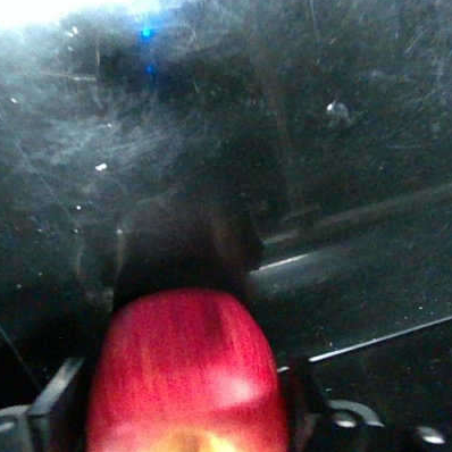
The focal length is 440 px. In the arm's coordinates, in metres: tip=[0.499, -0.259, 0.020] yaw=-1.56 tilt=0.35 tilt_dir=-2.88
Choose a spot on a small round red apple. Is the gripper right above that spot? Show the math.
Small round red apple: pixel (186, 384)
Where the gripper would land: (186, 328)
Error right in the image ≈ -0.001 m
Error up in the image ≈ 0.027 m, ignoring height (the point only appears below the landing spot because of the viewpoint)
Image right, in the arm's axes = (cos(yaw), sin(yaw)) = (cos(-1.56), sin(-1.56)) = (0.011, -1.000)
Image up, in the arm's axes = (-sin(yaw), cos(yaw)) = (1.000, 0.011)
Move = error right * image right + error up * image up = -0.001 * (0.011, -1.000) + 0.027 * (1.000, 0.011) = (0.027, 0.001) m
New position = tip + move = (0.499, -0.259) + (0.027, 0.001) = (0.526, -0.258) m
Length of the move = sqrt(0.027^2 + 0.001^2) = 0.027 m
Lined up (within 0.02 m)? 0.027 >= 0.02, so no
